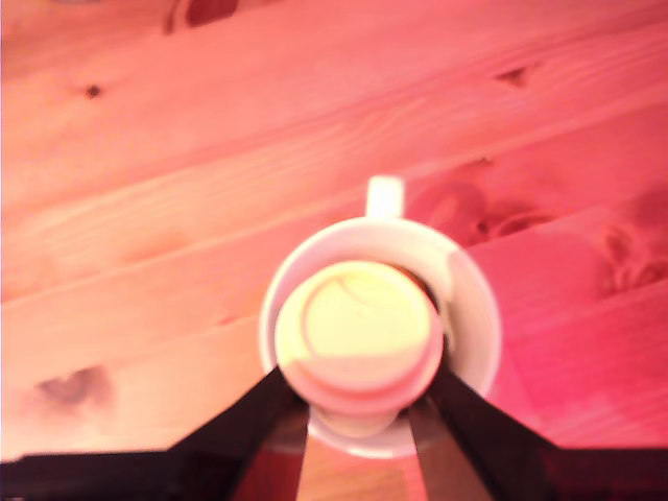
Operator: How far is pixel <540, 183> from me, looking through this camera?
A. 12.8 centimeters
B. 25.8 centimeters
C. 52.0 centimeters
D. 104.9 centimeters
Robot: B. 25.8 centimeters
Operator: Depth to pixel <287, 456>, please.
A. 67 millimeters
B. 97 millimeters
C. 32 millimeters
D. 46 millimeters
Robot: B. 97 millimeters
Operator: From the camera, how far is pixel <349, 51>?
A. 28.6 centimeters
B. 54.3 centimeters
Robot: A. 28.6 centimeters
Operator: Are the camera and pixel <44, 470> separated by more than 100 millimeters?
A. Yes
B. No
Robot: B. No
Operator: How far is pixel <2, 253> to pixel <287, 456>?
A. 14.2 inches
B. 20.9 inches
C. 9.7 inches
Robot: C. 9.7 inches
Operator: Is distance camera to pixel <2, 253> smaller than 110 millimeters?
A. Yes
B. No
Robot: B. No
